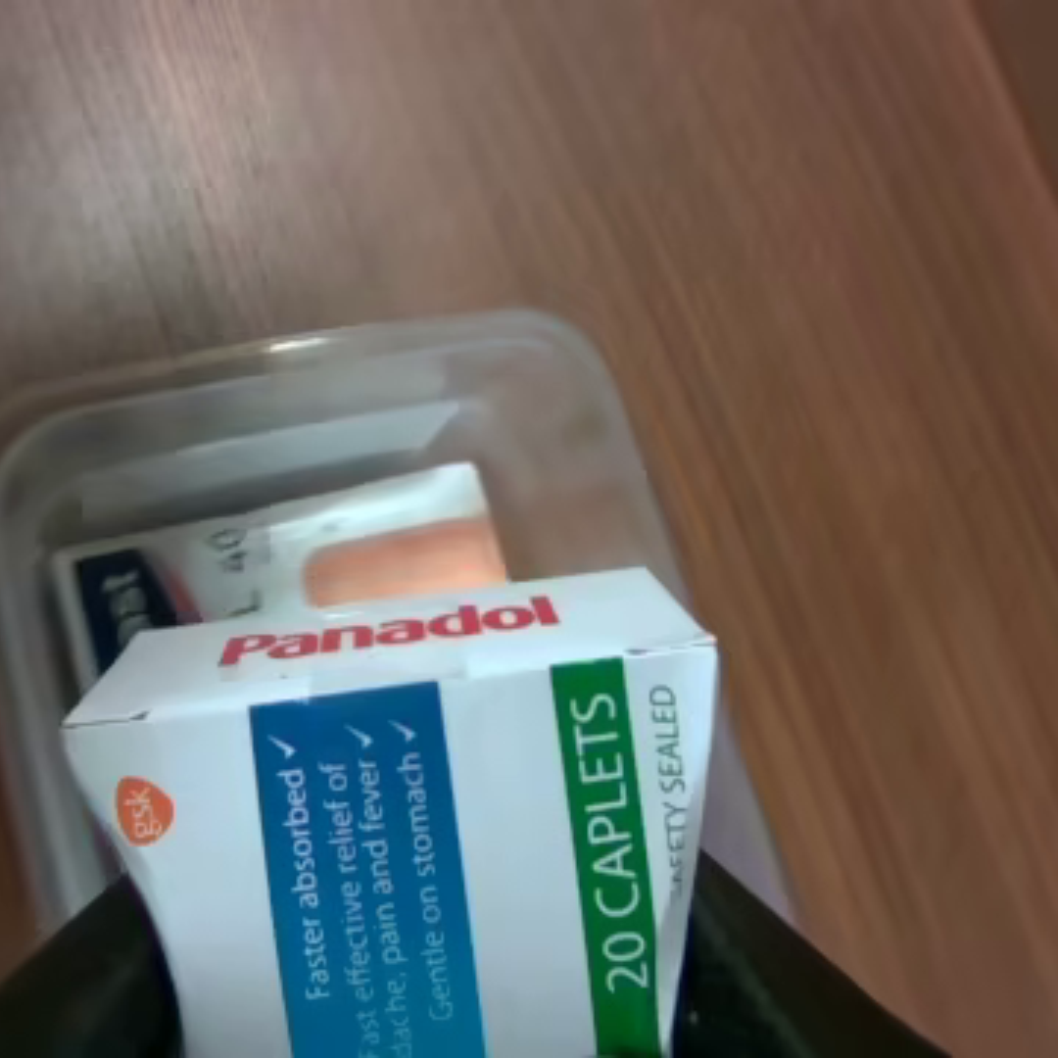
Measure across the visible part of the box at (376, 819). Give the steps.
Real size ≈ 4.6 cm
Opposite edges: (104, 828), (700, 810)
Size in pixels = √((700 − 104)² + (828 − 810)²) = 596 px
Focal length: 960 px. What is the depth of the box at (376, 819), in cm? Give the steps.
Depth = focal length × real size ÷ size in pixels = 960 × 4.6 ÷ 596 = 7.4 cm
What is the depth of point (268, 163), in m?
0.307
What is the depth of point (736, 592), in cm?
32.9
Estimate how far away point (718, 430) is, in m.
0.342
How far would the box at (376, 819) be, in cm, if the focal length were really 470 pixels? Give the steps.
Depth = focal length × real size ÷ size in pixels = 470 × 4.6 ÷ 596 = 3.6 cm
